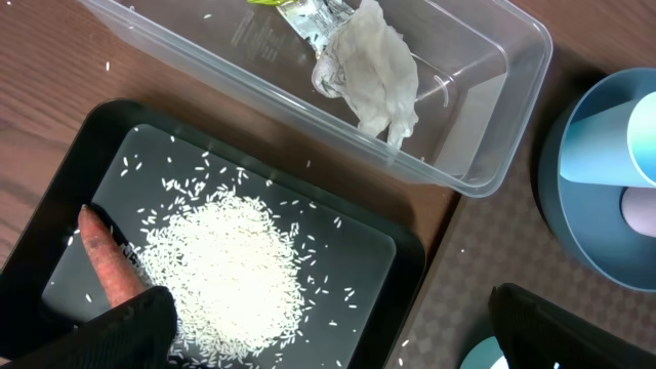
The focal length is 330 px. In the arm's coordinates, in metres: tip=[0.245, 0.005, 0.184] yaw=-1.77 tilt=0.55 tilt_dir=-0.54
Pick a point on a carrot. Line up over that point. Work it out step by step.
Carrot: pixel (119, 280)
Where the gripper would land: (284, 236)
Error right in the image ≈ -0.121 m
Error up in the image ≈ -0.029 m
Image right, in the arm's axes = (cos(yaw), sin(yaw)) = (cos(-1.77), sin(-1.77)) = (-0.198, -0.980)
Image up, in the arm's axes = (-sin(yaw), cos(yaw)) = (0.980, -0.198)
Move = error right × image right + error up × image up = -0.121 × (-0.198, -0.980) + (-0.029) × (0.980, -0.198) = (-0.004, 0.124) m
Target = tip + move = (0.245, 0.005) + (-0.004, 0.124) = (0.241, 0.129) m
Distance to move = √((-0.004)² + 0.124²) = 0.124 m
Lined up before the move (within 0.02 m)? 0.124 ≥ 0.02, so no
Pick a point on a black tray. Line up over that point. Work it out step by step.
Black tray: pixel (372, 259)
Where the gripper would land: (284, 236)
Error right in the image ≈ 0.079 m
Error up in the image ≈ -0.022 m
Image right, in the arm's axes = (cos(yaw), sin(yaw)) = (cos(-1.77), sin(-1.77)) = (-0.198, -0.980)
Image up, in the arm's axes = (-sin(yaw), cos(yaw)) = (0.980, -0.198)
Move = error right × image right + error up × image up = 0.079 × (-0.198, -0.980) + (-0.022) × (0.980, -0.198) = (-0.037, -0.073) m
Target = tip + move = (0.245, 0.005) + (-0.037, -0.073) = (0.208, -0.068) m
Distance to move = √((-0.037)² + (-0.073)²) = 0.082 m
Lined up before the move (within 0.02 m)? 0.082 ≥ 0.02, so no
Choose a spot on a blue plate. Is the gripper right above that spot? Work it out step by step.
Blue plate: pixel (592, 231)
Where the gripper would land: (284, 236)
Error right in the image ≈ 0.312 m
Error up in the image ≈ 0.002 m
Image right, in the arm's axes = (cos(yaw), sin(yaw)) = (cos(-1.77), sin(-1.77)) = (-0.198, -0.980)
Image up, in the arm's axes = (-sin(yaw), cos(yaw)) = (0.980, -0.198)
Move = error right × image right + error up × image up = 0.312 × (-0.198, -0.980) + 0.002 × (0.980, -0.198) = (-0.060, -0.306) m
Target = tip + move = (0.245, 0.005) + (-0.060, -0.306) = (0.185, -0.301) m
Distance to move = √((-0.060)² + (-0.306)²) = 0.312 m
Lined up (within 0.02 m)? 0.312 ≥ 0.02, so no
